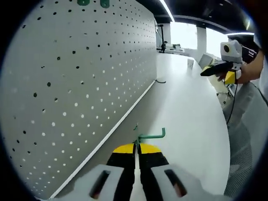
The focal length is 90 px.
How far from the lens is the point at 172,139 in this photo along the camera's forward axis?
193 millimetres

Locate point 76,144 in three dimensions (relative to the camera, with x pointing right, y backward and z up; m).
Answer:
(-0.113, -0.129, -0.082)

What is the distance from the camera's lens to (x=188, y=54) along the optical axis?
12.993ft

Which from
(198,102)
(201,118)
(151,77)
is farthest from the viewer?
(151,77)

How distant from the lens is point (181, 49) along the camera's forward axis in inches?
114.66

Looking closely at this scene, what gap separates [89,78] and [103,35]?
0.086 m

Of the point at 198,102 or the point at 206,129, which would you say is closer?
the point at 206,129

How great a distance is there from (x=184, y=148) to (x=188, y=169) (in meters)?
0.057

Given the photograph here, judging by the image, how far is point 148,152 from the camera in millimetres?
79

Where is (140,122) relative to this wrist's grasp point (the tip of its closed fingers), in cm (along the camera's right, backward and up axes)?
(1.9, -12.4, -0.6)

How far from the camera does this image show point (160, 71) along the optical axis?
1.973ft

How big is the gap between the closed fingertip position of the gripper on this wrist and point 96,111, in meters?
0.090

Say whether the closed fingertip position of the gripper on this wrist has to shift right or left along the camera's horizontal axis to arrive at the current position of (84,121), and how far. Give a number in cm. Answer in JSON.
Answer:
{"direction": "left", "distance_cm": 9.1}

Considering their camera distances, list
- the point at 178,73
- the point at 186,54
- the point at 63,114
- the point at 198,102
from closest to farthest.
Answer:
the point at 63,114, the point at 198,102, the point at 178,73, the point at 186,54

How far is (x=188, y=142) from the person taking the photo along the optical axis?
17.4 cm

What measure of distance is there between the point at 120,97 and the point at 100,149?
5.63 inches

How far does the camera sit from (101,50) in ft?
0.441

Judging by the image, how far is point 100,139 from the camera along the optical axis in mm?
190

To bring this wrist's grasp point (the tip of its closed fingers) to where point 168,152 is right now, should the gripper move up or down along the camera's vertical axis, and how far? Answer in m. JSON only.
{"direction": "down", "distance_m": 0.062}

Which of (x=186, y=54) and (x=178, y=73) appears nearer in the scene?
(x=178, y=73)

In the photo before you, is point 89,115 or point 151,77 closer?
point 89,115

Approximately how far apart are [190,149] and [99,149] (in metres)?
0.221

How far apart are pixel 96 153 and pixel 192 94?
0.412 meters

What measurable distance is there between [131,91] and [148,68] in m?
0.140

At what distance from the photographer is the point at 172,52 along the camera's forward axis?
2.864 meters

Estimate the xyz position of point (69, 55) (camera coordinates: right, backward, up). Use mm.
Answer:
(-93, -87, 66)

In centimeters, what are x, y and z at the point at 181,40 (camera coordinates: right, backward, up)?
(281.8, -387.0, 375.9)
